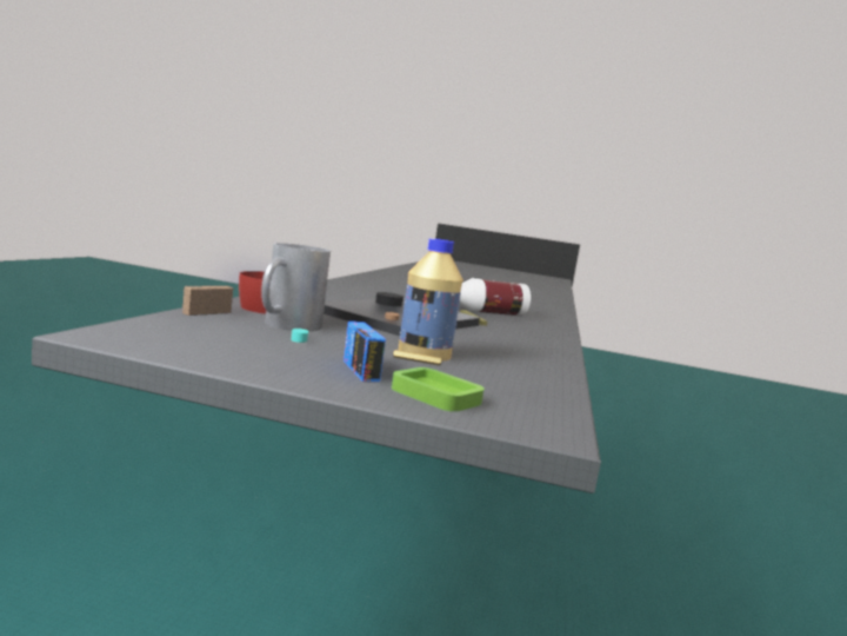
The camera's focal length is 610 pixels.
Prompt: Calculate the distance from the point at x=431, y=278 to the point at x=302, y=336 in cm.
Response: 17

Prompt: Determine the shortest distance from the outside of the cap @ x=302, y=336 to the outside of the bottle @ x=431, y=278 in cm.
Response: 11

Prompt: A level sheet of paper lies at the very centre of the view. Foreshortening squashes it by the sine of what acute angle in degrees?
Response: 10

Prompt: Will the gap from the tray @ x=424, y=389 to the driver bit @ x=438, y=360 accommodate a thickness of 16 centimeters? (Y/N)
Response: N

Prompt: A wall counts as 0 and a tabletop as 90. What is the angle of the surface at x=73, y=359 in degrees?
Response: 0

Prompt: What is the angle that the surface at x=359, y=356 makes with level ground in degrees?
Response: 90

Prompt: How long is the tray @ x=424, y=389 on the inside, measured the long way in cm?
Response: 7

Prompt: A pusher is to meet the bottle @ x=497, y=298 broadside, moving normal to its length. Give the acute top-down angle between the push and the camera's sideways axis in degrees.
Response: 71

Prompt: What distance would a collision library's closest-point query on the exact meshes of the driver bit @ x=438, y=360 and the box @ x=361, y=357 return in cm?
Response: 5

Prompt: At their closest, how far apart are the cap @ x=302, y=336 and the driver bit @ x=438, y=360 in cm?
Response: 11

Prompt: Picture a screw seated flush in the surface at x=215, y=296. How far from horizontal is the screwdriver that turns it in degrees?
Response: 0

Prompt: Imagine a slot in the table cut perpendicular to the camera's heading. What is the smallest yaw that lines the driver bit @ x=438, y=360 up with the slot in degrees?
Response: 8

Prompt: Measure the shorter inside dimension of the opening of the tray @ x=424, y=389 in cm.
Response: 4

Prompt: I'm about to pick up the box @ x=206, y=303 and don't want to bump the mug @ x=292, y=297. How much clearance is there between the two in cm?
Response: 5

